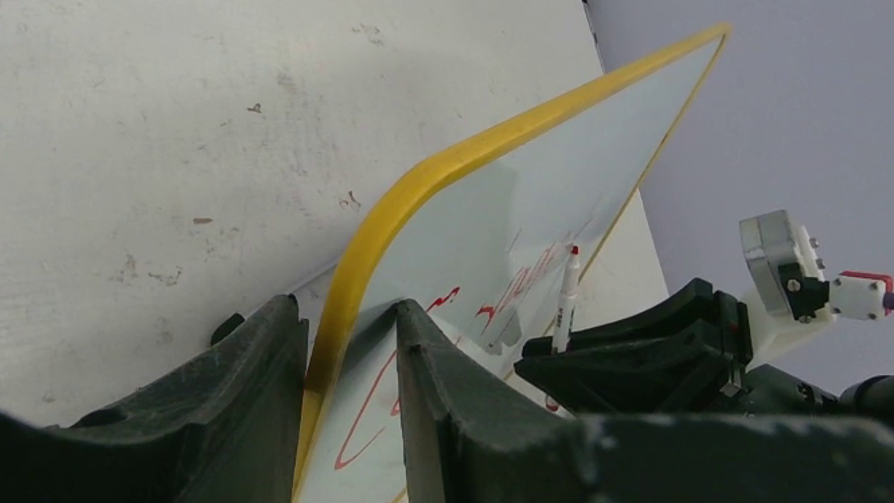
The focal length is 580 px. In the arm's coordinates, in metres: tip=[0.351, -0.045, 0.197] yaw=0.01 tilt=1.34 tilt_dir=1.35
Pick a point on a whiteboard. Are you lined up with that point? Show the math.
Whiteboard: at (522, 194)
Spot straight below the gripper: (86, 376)
Offset right in the image ≈ 0.051 m
Offset up in the image ≈ 0.041 m
Image right, in the arm's axes = (cos(yaw), sin(yaw)) = (cos(0.01), sin(0.01)) = (1.000, 0.010)
Image up, in the arm's axes = (-sin(yaw), cos(yaw)) = (-0.010, 1.000)
Move = offset right × image right + offset up × image up = 0.051 × (1.000, 0.010) + 0.041 × (-0.010, 1.000) = (0.051, 0.042) m
Goal = tip + move = (0.351, -0.045) + (0.051, 0.042) = (0.402, -0.003) m
Distance to move = √(0.051² + 0.042²) = 0.066 m
Lined up (within 0.02 m)? 0.066 ≥ 0.02, so no
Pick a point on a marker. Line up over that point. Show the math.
Marker: at (561, 335)
Spot straight below the gripper: (86, 376)
Offset right in the image ≈ 0.251 m
Offset up in the image ≈ 0.040 m
Image right, in the arm's axes = (cos(yaw), sin(yaw)) = (cos(0.01), sin(0.01)) = (1.000, 0.010)
Image up, in the arm's axes = (-sin(yaw), cos(yaw)) = (-0.010, 1.000)
Move = offset right × image right + offset up × image up = 0.251 × (1.000, 0.010) + 0.040 × (-0.010, 1.000) = (0.251, 0.043) m
Goal = tip + move = (0.351, -0.045) + (0.251, 0.043) = (0.602, -0.002) m
Distance to move = √(0.251² + 0.043²) = 0.255 m
Lined up before the move (within 0.02 m)? 0.255 ≥ 0.02, so no
